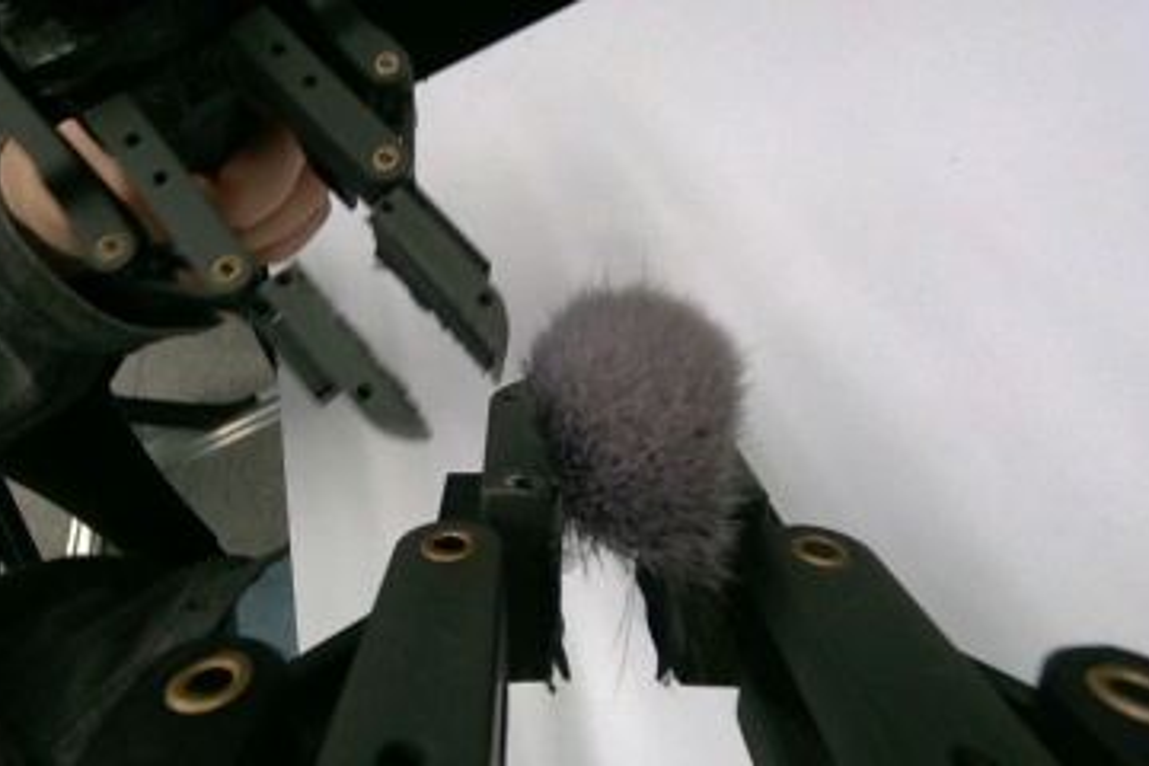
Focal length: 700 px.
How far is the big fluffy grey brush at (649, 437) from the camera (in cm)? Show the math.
Real size ≈ 2.2 cm
Opposite edges: (547, 437), (735, 437)
Size in the image = 735 − 547 = 188 px
Distance from the camera = focal length × real size ÷ size in the image = 700 × 2.2 ÷ 188 = 8.2 cm
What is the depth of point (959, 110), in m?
0.288
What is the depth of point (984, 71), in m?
0.296
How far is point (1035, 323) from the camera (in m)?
0.222
